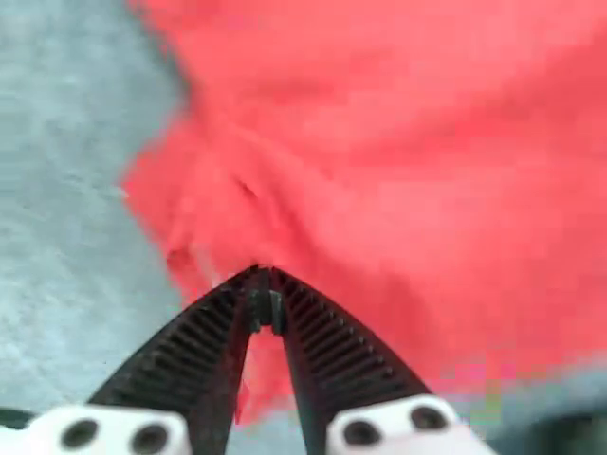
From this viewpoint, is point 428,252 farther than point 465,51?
Yes

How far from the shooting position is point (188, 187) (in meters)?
0.149

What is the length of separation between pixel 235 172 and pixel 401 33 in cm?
6.7

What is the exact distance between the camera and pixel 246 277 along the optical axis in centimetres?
13.2

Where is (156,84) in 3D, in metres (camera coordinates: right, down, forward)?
(-0.043, -0.042, 0.133)

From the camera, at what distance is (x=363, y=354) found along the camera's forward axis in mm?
96

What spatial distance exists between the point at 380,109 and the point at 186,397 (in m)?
0.099

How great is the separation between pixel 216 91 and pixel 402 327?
0.357 ft

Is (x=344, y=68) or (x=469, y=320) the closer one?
(x=344, y=68)

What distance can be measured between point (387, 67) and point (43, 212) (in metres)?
0.127

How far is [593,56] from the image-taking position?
4.89 inches

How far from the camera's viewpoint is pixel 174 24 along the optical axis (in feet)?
0.412

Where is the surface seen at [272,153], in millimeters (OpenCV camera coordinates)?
(-8, -23, 144)

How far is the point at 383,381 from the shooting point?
8.8 centimetres

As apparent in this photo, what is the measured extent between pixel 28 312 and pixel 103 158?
78mm

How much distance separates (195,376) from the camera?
88 millimetres

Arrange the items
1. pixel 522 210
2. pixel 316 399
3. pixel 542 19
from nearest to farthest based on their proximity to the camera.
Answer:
pixel 316 399 < pixel 542 19 < pixel 522 210

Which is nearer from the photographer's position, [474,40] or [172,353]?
[172,353]

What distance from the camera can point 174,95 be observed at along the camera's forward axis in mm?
134

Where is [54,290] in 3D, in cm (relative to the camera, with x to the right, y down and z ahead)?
(-9.5, 2.7, 16.9)

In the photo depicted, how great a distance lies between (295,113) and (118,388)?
9.3 cm

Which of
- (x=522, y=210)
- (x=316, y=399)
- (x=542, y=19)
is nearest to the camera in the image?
(x=316, y=399)

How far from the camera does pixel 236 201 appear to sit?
0.151 meters
